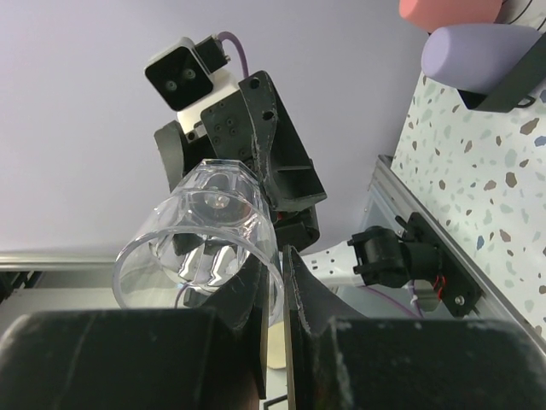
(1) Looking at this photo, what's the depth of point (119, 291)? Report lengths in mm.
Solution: About 117 millimetres
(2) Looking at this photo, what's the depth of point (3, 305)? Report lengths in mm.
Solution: About 2145 millimetres
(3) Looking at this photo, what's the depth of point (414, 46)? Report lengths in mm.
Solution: About 639 millimetres
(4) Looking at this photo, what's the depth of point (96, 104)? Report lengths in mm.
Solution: About 626 millimetres
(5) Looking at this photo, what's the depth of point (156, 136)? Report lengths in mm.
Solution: About 247 millimetres
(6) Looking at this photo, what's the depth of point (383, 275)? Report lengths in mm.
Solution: About 501 millimetres
